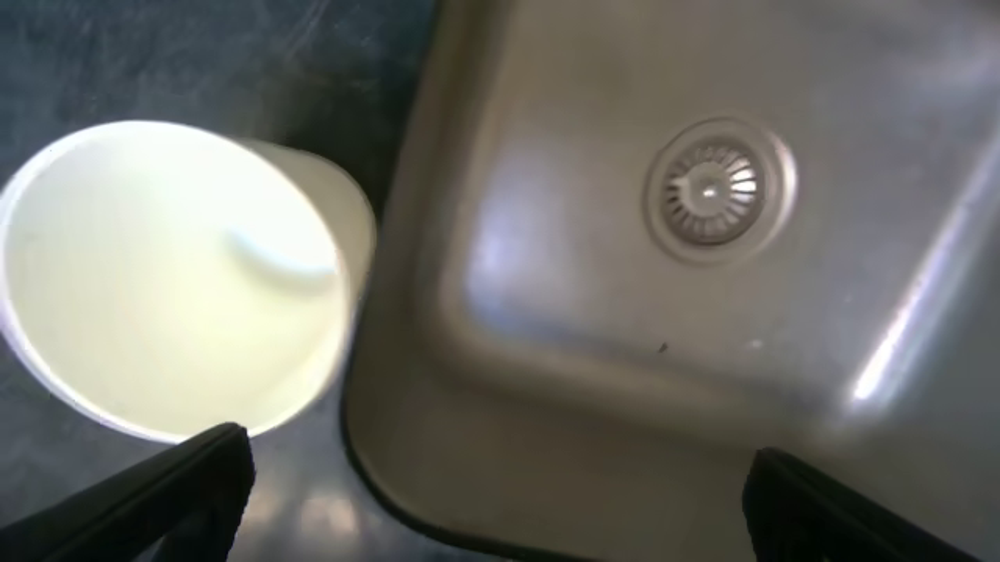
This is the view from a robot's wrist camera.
How much space is there between your fingertips and the drain near column 711, row 186? [meters] Number only. 0.145
What's the left-right separation from the fingertips to the open white cup near column 164, row 281? [meters] left 0.091
Would the hand remain short of the open white cup near column 164, row 281 following a 0.02 m forward move along its axis? (Y/N) Y
Up-down offset from the TCP line to the open white cup near column 164, row 281, per the wrist camera? [meters] up 0.010
